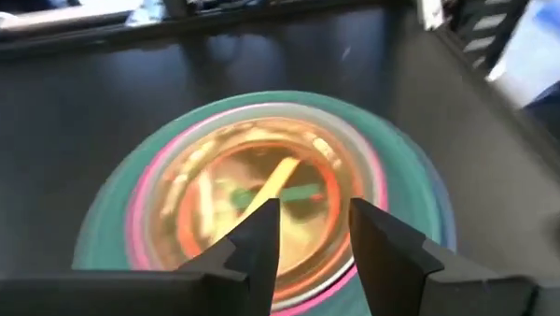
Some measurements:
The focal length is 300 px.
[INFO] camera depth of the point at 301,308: 17.4 cm
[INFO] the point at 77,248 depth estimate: 26.3 cm
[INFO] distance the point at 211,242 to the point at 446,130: 24.6 cm
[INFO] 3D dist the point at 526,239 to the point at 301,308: 18.3 cm
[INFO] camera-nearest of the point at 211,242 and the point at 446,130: the point at 211,242
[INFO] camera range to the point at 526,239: 22.3 cm
